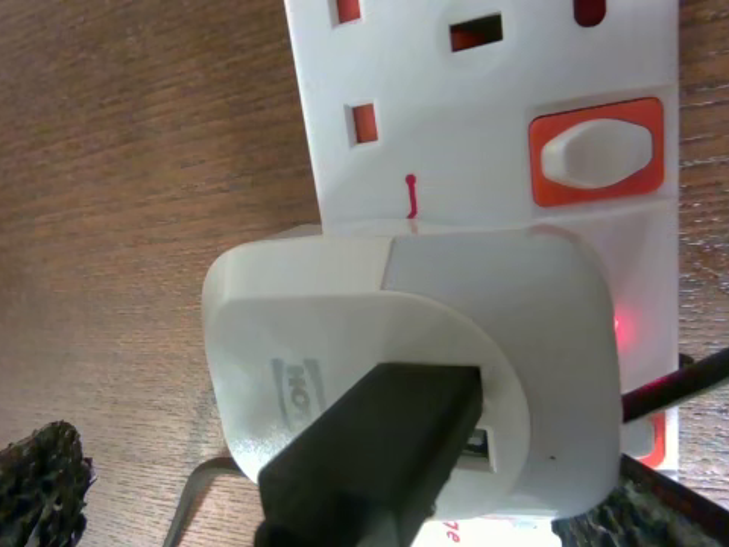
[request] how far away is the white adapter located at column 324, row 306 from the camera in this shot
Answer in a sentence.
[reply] The white adapter located at column 324, row 306 sits about 7.3 centimeters away.
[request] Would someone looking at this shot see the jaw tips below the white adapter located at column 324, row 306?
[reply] Yes.
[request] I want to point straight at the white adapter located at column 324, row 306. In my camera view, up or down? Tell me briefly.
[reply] Up, as the camera sees it.
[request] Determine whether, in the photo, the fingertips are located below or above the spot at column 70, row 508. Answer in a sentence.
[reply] The fingertips appear above the spot at column 70, row 508 in the photo.
